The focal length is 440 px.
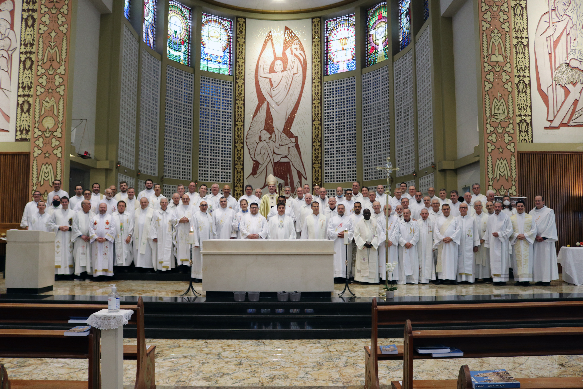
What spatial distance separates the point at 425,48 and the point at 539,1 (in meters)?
2.98

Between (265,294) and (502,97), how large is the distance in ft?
23.5

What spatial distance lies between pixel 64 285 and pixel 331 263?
493cm

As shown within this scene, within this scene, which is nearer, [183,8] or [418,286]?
[418,286]

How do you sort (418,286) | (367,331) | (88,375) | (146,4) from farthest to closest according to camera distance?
1. (146,4)
2. (418,286)
3. (367,331)
4. (88,375)

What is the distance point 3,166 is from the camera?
33.7 feet

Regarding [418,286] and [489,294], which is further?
[418,286]

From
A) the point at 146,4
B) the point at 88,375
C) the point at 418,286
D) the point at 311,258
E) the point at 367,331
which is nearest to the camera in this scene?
the point at 88,375

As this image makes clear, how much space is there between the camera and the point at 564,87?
402 inches

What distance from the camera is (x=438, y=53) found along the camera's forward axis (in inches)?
473

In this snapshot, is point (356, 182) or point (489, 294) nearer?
point (489, 294)

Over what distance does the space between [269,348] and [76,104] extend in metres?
8.63

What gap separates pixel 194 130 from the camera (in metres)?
15.1

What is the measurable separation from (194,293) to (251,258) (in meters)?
1.18

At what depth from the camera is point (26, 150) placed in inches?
404

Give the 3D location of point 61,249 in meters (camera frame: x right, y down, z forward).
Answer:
(-4.62, 1.10, 8.91)

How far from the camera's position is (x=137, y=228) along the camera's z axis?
372 inches

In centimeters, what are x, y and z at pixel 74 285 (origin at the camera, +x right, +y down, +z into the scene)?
(-395, 165, 809)

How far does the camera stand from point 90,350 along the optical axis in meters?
2.93

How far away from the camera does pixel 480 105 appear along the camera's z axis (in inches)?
396

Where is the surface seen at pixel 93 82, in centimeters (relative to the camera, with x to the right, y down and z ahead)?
(-524, -296, 1171)

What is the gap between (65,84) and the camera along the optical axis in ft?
33.9

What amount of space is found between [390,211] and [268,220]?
258cm
